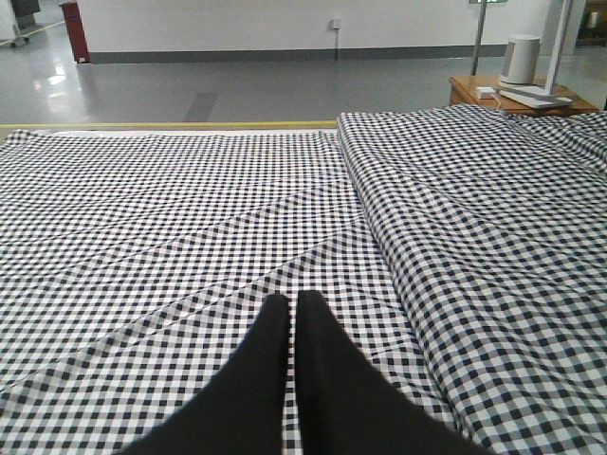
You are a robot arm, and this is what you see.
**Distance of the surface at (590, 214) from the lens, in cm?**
Close to 83.4 cm.

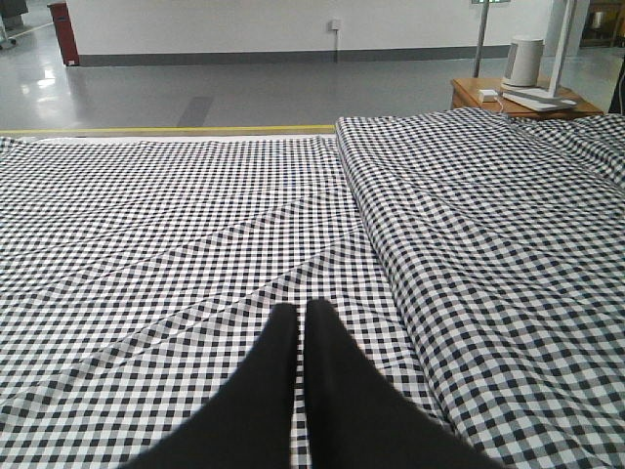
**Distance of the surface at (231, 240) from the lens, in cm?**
Close to 97.9 cm.

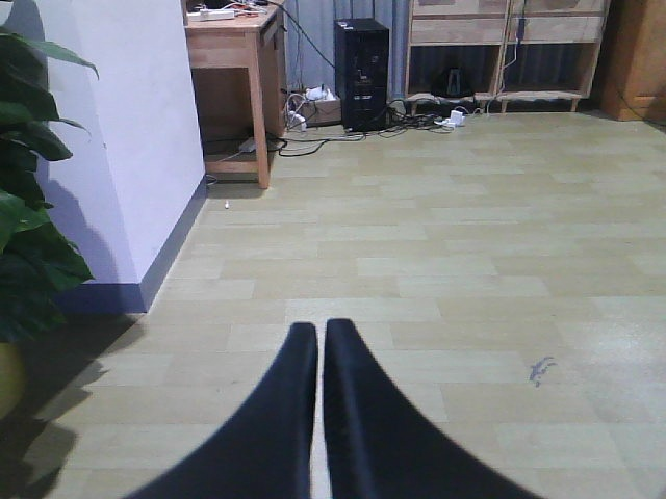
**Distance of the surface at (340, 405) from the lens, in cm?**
Close to 8.4 cm.

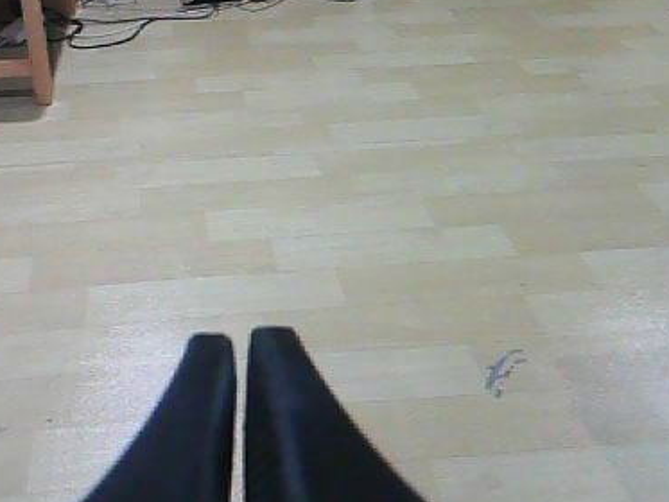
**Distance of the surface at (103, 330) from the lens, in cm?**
Close to 154.9 cm.

